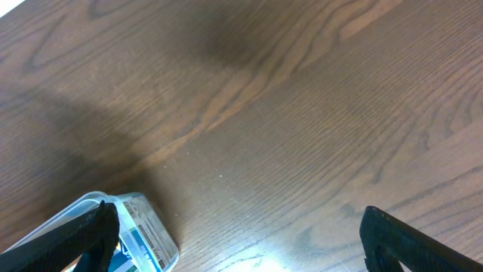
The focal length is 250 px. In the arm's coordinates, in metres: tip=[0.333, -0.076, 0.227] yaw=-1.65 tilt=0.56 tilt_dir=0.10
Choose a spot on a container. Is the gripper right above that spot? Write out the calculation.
Container: at (146, 253)
Spot straight below the gripper: (259, 182)
Error right in the picture ≈ -0.124 m
Error up in the picture ≈ -0.076 m
Picture right, in the arm's axes = (cos(yaw), sin(yaw)) = (cos(-1.65), sin(-1.65)) = (-0.079, -0.997)
Picture up, in the arm's axes = (-sin(yaw), cos(yaw)) = (0.997, -0.079)
Move = error right × picture right + error up × picture up = -0.124 × (-0.079, -0.997) + (-0.076) × (0.997, -0.079) = (-0.066, 0.130) m
Target = tip + move = (0.333, -0.076) + (-0.066, 0.130) = (0.267, 0.054) m
Distance to move = √((-0.066)² + 0.130²) = 0.146 m
Lined up (within 0.02 m)? 0.146 ≥ 0.02, so no
